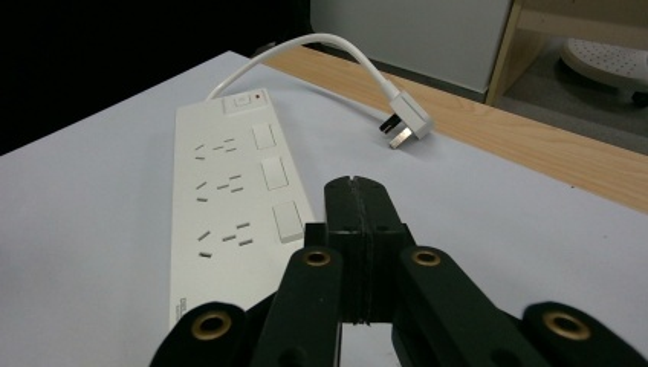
relative depth the point at <609, 233> wrt the point at <249, 294> (cm) = 3
the point at <388, 69> depth value (cm) = 147
the point at <343, 35> z-depth (cm) = 151
the point at <109, 285> depth (from camera) (cm) = 20
